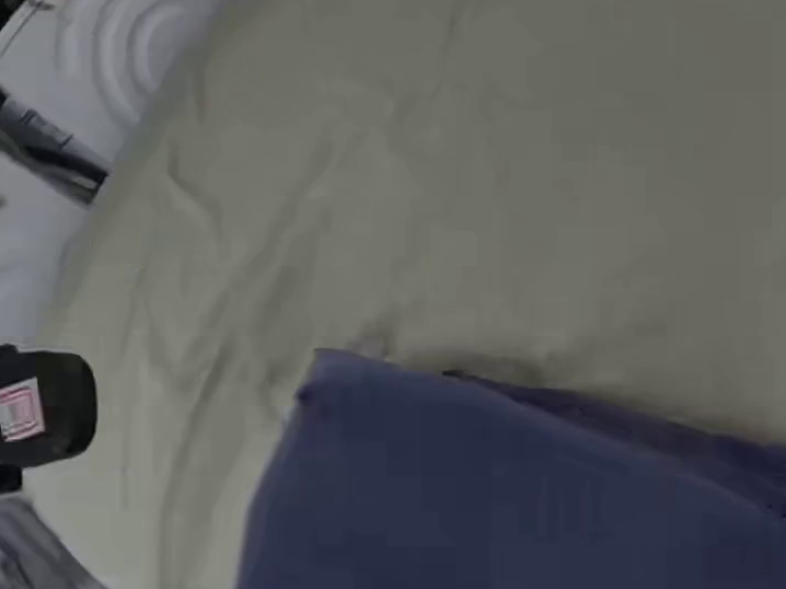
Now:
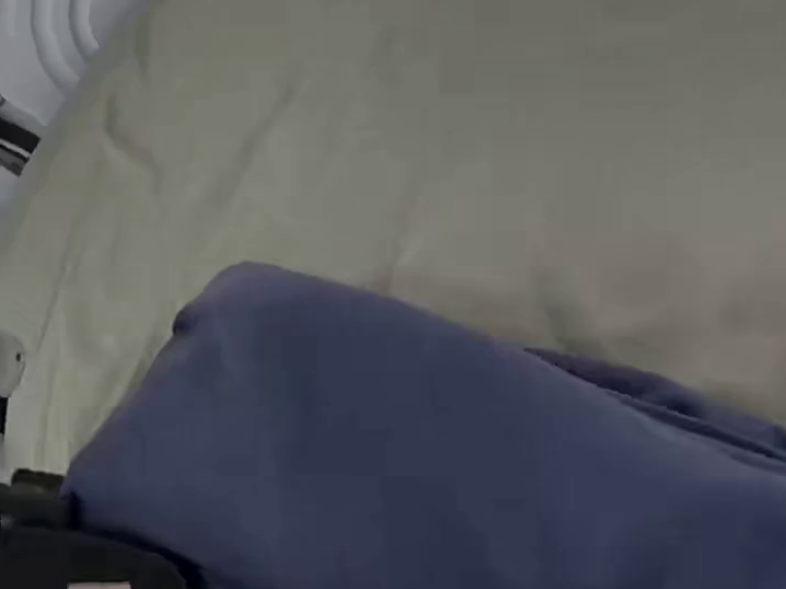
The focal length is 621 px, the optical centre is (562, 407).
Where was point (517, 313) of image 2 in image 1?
[492, 331]
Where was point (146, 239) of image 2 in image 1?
[212, 273]
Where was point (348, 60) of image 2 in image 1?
[374, 121]
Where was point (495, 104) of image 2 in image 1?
[484, 162]
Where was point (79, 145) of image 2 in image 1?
[144, 186]
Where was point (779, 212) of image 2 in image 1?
[684, 244]
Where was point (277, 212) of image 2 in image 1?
[319, 253]
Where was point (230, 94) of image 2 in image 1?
[279, 147]
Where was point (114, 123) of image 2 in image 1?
[177, 166]
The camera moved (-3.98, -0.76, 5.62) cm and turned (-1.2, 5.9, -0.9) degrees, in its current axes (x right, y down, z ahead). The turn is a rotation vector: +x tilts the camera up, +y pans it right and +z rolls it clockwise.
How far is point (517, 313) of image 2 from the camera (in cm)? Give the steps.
Match in image 1: (492, 331)
Lens distortion: small
With the camera's turn undone = (492, 331) rotated by (1.2, -5.9, 0.9) degrees = (427, 315)
Shift in x = 427 − 517 = -90 px
Pixels from centre = 427 − 562 = -135 px
Depth = (focal length × move right − pixels from centre × move ahead) / shift = (621 × (-3.98) − (-135) × 5.62) / (-90) = (-2471.58 − (-758.7)) / (-90) = -1712.88 / (-90) = 19.0 cm
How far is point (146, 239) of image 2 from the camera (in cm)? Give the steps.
Match in image 1: (212, 273)
Lens distortion: too large to triangulate
Depth ≈ 32.7 cm
